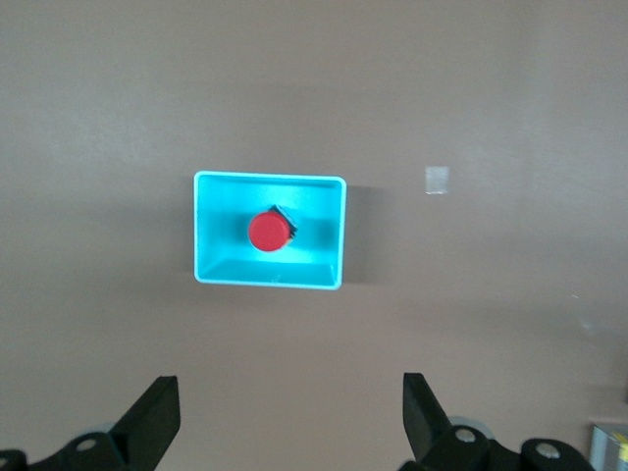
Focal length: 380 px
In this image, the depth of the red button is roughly 35 centimeters.
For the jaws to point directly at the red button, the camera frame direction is up.
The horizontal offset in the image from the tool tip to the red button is 3 centimeters left.
